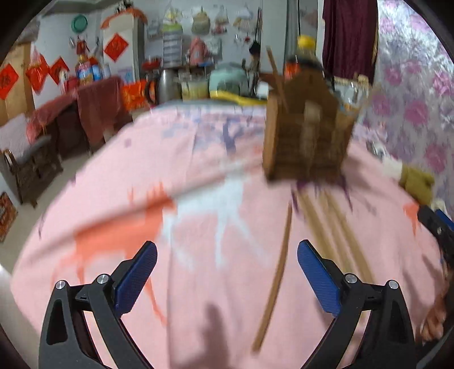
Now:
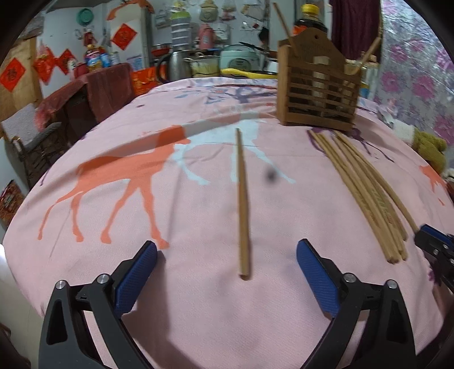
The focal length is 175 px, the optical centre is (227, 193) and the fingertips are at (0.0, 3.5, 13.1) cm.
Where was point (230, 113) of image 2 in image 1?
[216, 171]
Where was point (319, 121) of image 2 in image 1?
[305, 174]
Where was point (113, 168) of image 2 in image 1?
[108, 236]
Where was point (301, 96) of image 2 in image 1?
[288, 153]
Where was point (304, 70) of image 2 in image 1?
[293, 126]
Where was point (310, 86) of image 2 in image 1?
[298, 142]
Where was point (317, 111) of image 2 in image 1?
[304, 164]
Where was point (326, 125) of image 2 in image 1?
[312, 176]
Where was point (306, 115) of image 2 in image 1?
[292, 169]
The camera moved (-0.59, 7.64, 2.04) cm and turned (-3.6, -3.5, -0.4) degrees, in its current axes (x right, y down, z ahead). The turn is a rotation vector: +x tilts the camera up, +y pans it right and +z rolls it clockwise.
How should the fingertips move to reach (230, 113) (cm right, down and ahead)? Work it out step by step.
Match in image 1: (216, 171)
Lens distortion: too large to triangulate
Depth by eye: about 27.2 cm
Right of the camera: about 0.5 cm
Down from the camera: about -13.3 cm
From the fingertips = (right, down, depth) - fingertips = (0.5, -13.3, 27.2) - (0.0, 3.5, 13.1) = (0.5, -16.8, 14.1) cm
If I closed now, would that point be between the fingertips? no
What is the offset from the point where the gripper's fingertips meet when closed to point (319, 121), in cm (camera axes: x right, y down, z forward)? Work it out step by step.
Match in image 1: (305, 174)
Lens distortion: too large to triangulate
Depth by eye: about 25.0 cm
Right of the camera: about 15.6 cm
Down from the camera: about -12.3 cm
From the fingertips = (right, down, depth) - fingertips = (15.6, -12.3, 25.0) - (0.0, 3.5, 13.1) = (15.6, -15.8, 11.9) cm
If I closed now, would that point be between the fingertips? no
